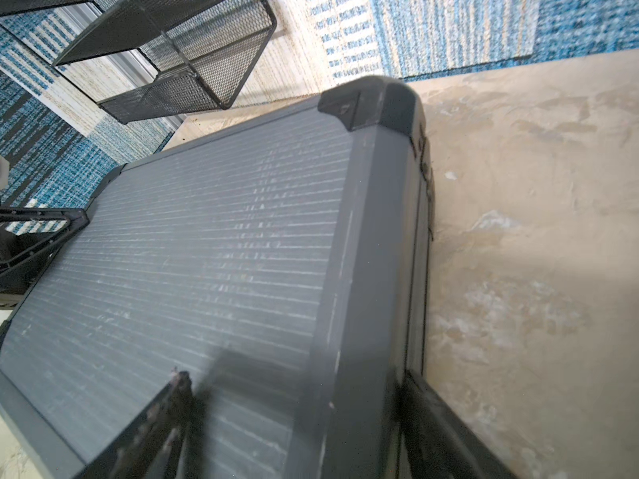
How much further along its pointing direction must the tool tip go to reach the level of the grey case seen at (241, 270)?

approximately 3.7 centimeters

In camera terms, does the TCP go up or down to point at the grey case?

up

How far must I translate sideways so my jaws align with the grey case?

left: 2.4 centimeters

